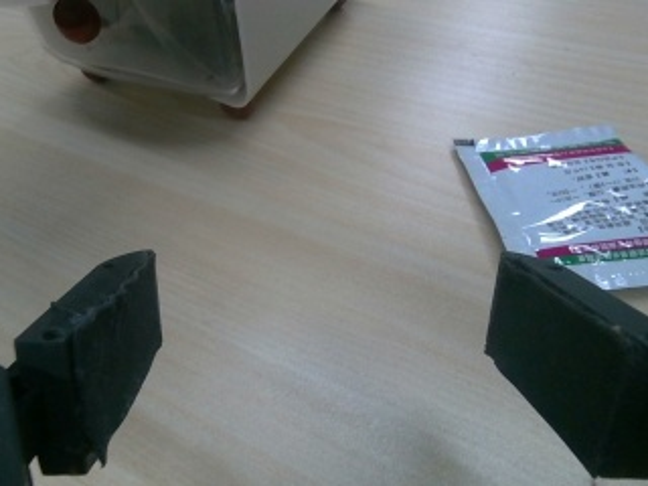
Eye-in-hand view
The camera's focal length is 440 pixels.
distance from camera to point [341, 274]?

0.160 meters.

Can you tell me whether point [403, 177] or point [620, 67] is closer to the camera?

Point [403, 177].

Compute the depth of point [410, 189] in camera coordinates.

0.185 meters.

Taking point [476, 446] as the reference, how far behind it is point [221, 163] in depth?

0.068 meters.

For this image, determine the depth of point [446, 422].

0.130 meters.

